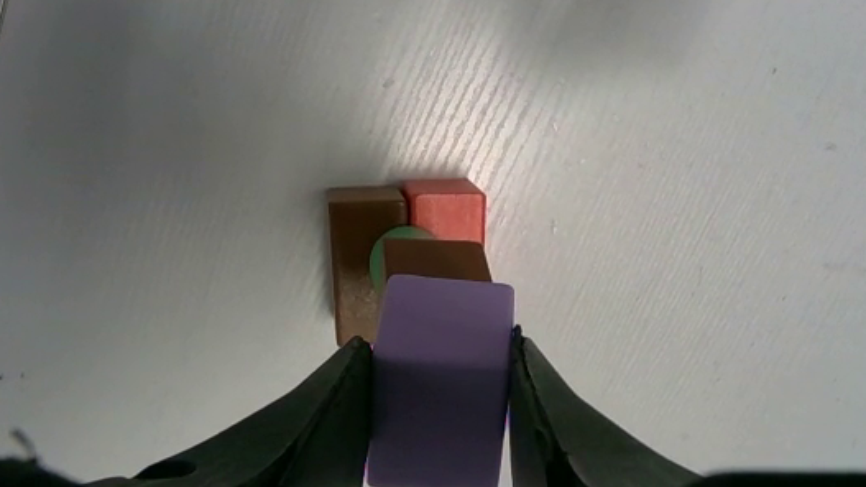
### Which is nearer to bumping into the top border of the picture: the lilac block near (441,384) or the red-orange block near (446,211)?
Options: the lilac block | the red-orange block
the red-orange block

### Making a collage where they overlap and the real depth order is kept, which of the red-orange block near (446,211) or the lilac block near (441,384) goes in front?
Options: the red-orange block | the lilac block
the lilac block

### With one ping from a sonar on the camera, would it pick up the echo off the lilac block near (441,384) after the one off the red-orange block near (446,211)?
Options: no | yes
no

